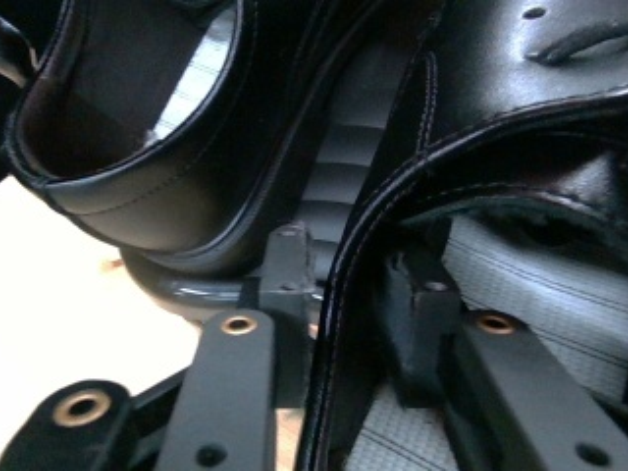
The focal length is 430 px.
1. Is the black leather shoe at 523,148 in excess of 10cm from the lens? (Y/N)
N
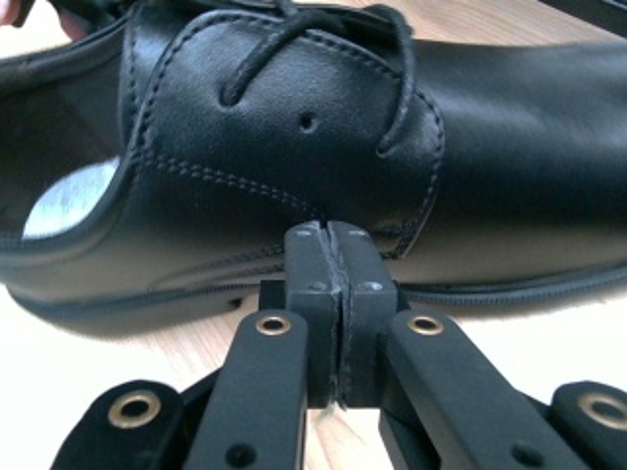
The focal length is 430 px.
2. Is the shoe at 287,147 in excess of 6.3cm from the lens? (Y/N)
Y
